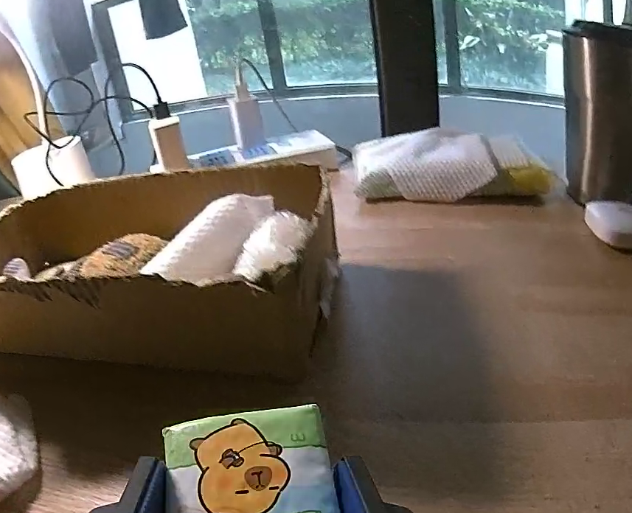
From the camera's viewpoint, the closer of point 49,211 and point 29,161 is point 49,211.
Between point 563,226 and point 291,290, the greater distance from the camera belongs to point 563,226.
In terms of distance to the camera, between point 154,492 and point 630,402 the larger belongs to point 630,402.
The distance between the camera and point 205,323 comes out to 0.201 metres.
The distance of point 49,211 from point 291,290 is about 0.263 metres.
The straight-line distance between point 29,161 and point 154,492 is 0.493 metres.
